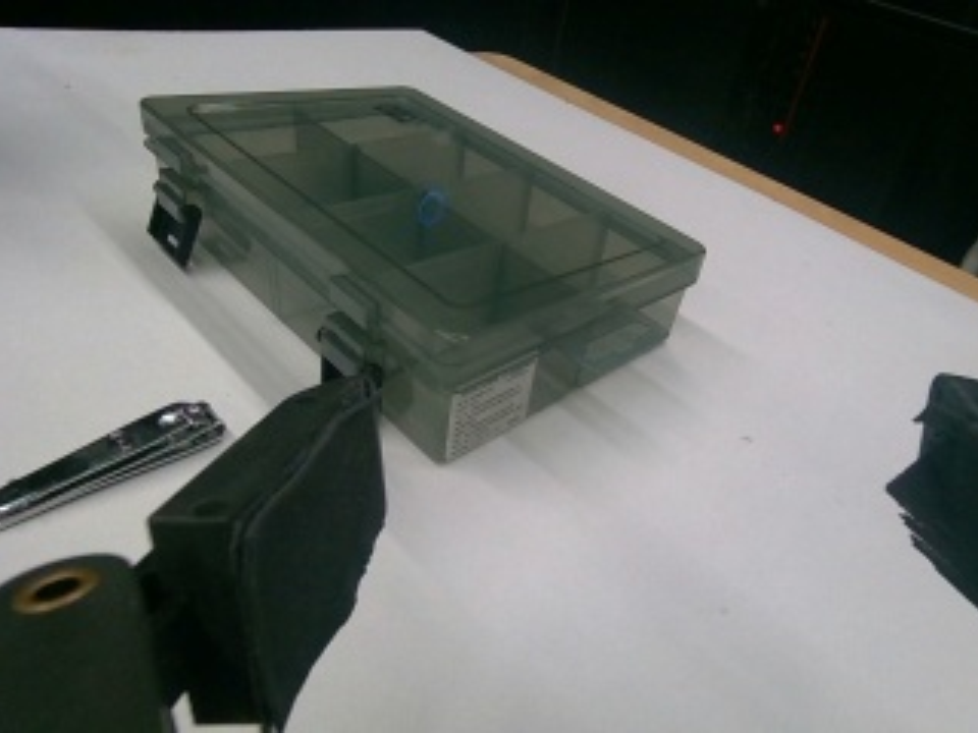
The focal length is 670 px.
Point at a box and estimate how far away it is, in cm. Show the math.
Pixel: (398, 193)
Opposite edges: (144, 123), (604, 371)
Apparent span = √((604 - 144)² + (371 - 123)²) = 523 px
Physical span ≈ 21.2 cm
Distance = focal length · physical span / apparent span = 670 · 21.2 / 523 = 27.2 cm
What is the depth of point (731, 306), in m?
0.330
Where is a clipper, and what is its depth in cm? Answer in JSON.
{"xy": [178, 429], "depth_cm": 18.8}
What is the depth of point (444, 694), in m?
0.155
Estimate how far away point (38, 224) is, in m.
0.268
